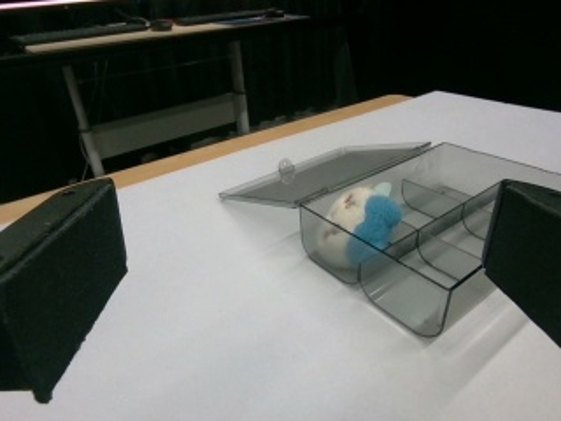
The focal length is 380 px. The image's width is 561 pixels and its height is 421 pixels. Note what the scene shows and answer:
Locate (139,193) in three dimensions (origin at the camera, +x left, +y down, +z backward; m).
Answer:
(0.155, -0.018, -0.414)

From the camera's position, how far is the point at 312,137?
531mm

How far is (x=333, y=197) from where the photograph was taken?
0.299 m

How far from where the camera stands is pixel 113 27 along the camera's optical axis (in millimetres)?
1377

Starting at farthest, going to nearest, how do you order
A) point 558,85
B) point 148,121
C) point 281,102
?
point 281,102, point 148,121, point 558,85

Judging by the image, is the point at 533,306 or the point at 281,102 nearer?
the point at 533,306

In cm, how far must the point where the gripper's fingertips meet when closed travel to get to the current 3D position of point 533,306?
5.8

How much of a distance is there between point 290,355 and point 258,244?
0.377ft

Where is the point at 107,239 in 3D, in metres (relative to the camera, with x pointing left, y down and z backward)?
(0.039, 0.006, -0.084)

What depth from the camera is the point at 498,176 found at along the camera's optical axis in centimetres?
33.5

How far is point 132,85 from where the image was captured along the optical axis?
78.03 inches

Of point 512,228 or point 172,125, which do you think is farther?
point 172,125

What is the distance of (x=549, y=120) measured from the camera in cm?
53.7

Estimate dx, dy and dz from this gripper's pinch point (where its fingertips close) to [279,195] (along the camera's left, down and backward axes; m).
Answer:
(0.009, -0.017, -0.272)

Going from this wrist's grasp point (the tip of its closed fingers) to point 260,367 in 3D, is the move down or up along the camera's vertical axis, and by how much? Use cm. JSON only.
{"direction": "down", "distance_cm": 8.6}

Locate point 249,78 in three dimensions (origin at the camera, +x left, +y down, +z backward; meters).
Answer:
(0.204, -0.877, -2.517)

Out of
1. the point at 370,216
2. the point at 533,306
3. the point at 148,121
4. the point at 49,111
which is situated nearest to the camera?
the point at 533,306

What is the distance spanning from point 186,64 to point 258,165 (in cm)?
189.5

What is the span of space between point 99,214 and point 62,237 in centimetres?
1.3

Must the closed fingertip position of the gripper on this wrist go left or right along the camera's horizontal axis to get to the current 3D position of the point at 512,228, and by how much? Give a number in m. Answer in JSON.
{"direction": "right", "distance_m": 0.045}

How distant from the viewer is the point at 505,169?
1.075ft

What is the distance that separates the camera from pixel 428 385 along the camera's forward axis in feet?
0.650

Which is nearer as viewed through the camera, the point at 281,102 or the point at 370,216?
the point at 370,216

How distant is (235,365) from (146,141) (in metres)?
1.777

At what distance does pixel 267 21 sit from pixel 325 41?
1485 millimetres

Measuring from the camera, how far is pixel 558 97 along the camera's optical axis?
767mm

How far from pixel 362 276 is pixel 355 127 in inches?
14.03
